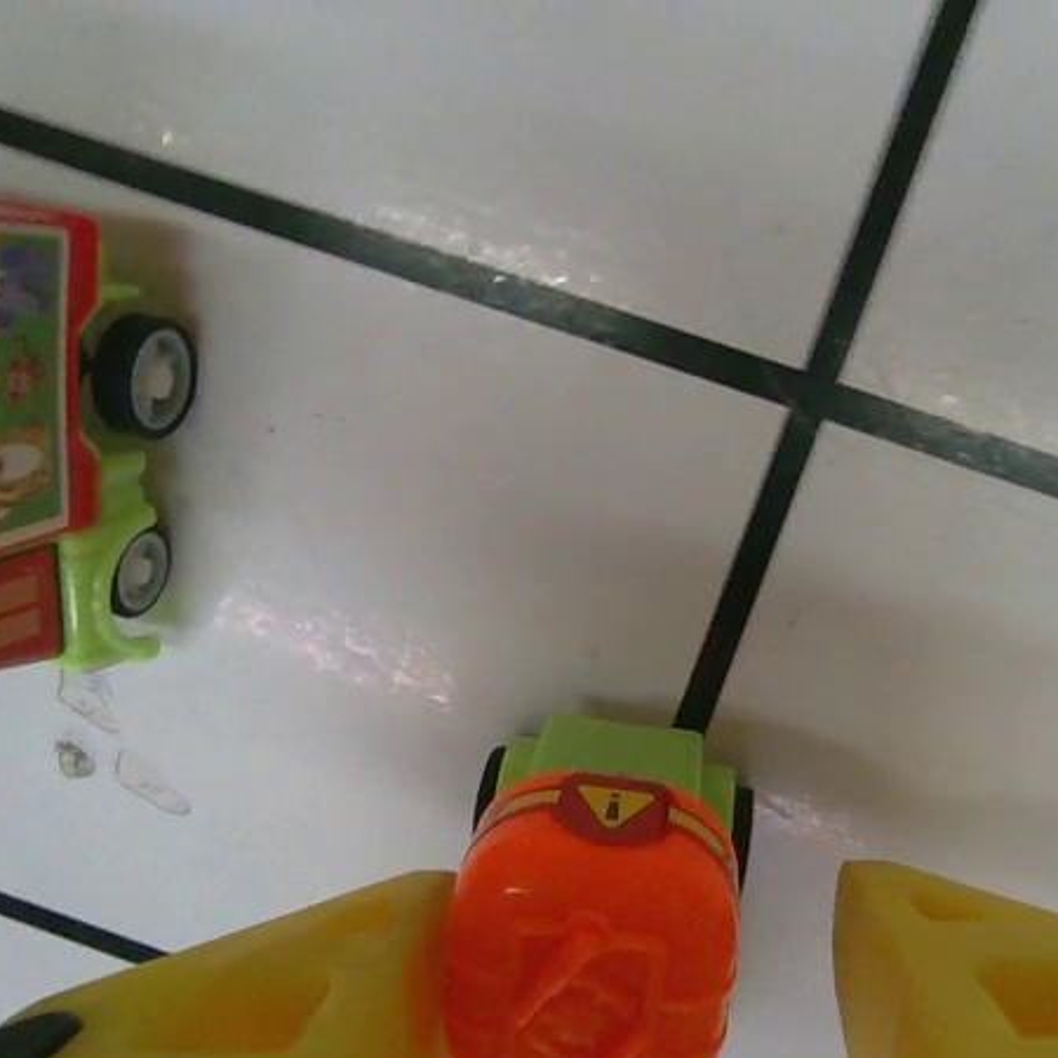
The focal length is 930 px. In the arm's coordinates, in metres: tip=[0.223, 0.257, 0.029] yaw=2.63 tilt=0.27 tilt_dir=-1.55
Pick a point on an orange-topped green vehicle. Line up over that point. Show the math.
Orange-topped green vehicle: at (593, 953)
Where the gripper would land: (647, 916)
Error right in the image ≈ -0.003 m
Error up in the image ≈ 0.007 m, after correcting for the viewing angle (in raw pixels, the point is below the landing spot)
Image right, in the arm's axes = (cos(yaw), sin(yaw)) = (cos(2.63), sin(2.63)) = (-0.872, 0.490)
Image up, in the arm's axes = (-sin(yaw), cos(yaw)) = (-0.490, -0.872)
Move = error right * image right + error up * image up = -0.003 * (-0.872, 0.490) + 0.007 * (-0.490, -0.872) = (-0.001, -0.008) m
New position = tip + move = (0.223, 0.257) + (-0.001, -0.008) = (0.222, 0.249) m
Length of the move = sqrt((-0.001)^2 + (-0.008)^2) = 0.008 m
Already lined up (within 0.02 m)? 0.008 < 0.02, so yes
